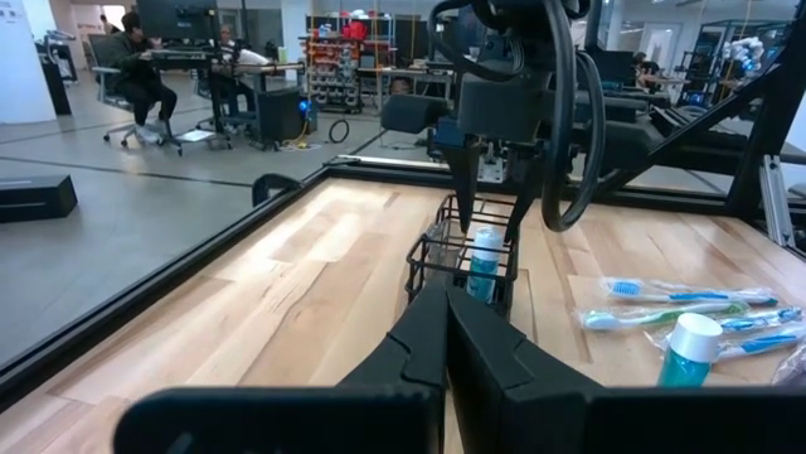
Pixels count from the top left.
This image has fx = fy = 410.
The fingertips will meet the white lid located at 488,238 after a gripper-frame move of 2.6 inches right, 3.2 inches down and 10.3 inches forward.
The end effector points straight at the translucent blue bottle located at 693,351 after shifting 6.7 inches right and 4.1 inches down.
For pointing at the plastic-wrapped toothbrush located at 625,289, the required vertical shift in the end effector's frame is down.
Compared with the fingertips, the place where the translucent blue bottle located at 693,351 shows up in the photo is lower.
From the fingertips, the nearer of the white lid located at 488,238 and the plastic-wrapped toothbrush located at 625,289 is the white lid.
